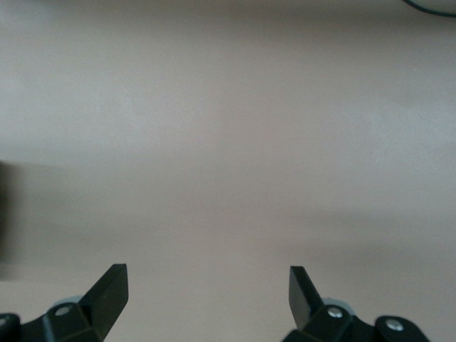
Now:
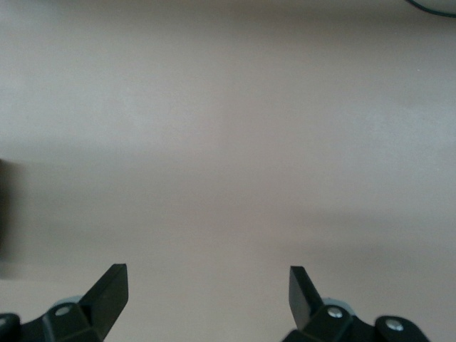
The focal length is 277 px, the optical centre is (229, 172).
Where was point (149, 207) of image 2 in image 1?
[148, 208]
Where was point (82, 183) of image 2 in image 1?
[81, 184]
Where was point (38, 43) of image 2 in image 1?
[36, 45]
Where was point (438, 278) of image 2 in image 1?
[436, 277]
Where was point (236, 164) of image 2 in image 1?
[235, 165]
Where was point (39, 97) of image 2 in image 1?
[37, 98]
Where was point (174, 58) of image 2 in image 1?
[171, 58]
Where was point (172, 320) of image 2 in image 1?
[171, 321]
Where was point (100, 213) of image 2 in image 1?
[99, 214]
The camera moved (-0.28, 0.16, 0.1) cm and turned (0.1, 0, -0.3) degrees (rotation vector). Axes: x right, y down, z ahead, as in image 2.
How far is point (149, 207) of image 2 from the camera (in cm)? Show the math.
Same point in image 1: (148, 208)
Lens distortion: small
Without the rotation = (148, 208) rotated by (-0.1, 0, 0.3) degrees = (148, 208)
Parallax in x = 148 - 149 = -1 px, too small to triangulate
Depth by eye ≈ 55.8 cm
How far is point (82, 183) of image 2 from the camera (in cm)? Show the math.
Same point in image 1: (81, 184)
Lens distortion: small
Without the rotation = (81, 184) rotated by (-0.1, 0, 0.3) degrees = (81, 184)
Parallax in x = 81 - 82 = -1 px, too small to triangulate
Depth by eye ≈ 56.2 cm
